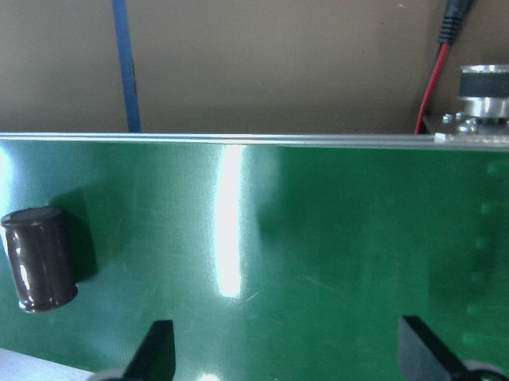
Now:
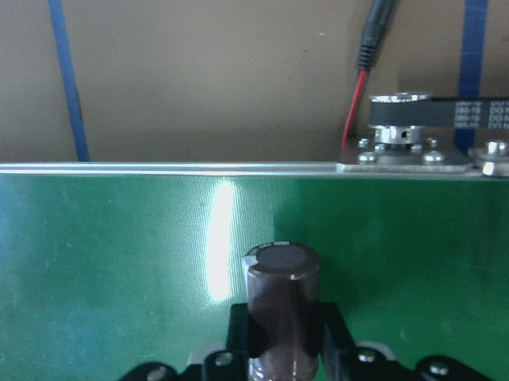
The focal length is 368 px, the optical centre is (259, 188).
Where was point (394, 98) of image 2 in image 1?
[492, 67]
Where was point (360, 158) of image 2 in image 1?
[460, 129]
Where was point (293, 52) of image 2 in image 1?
[369, 25]
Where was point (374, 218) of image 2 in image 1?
[474, 192]
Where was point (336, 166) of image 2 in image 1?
[435, 136]
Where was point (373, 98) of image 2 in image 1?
[465, 69]
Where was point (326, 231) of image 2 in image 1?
[418, 205]
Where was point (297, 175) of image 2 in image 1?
[392, 144]
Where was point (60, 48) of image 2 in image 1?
[118, 18]
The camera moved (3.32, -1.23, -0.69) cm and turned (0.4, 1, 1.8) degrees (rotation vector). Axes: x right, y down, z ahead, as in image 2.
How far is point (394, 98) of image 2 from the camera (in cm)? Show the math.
Match in image 1: (492, 67)
Lens distortion: small
Corrected for the turn = (492, 67) rotated by (-0.4, -1, -1.8) degrees = (479, 64)
Disparity in x = 479 - 394 = 85 px
Pixels from centre = 479 - 259 = 220 px
Depth = (focal length * move right - pixels from centre * move ahead) / disparity = (368 * 3.32 - 220 * (-0.69)) / 85 = (1221.76 - (-151.8)) / 85 = 1373.56 / 85 = 16.2 cm
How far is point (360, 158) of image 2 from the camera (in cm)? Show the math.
Match in image 1: (460, 129)
Lens distortion: small
Corrected for the turn = (460, 129) rotated by (-0.4, -1, -1.8) degrees = (450, 126)
Disparity in x = 450 - 360 = 90 px
Pixels from centre = 450 - 259 = 191 px
Depth = (focal length * move right - pixels from centre * move ahead) / disparity = (368 * 3.32 - 191 * (-0.69)) / 90 = (1221.76 - (-131.79)) / 90 = 1353.55 / 90 = 15.0 cm
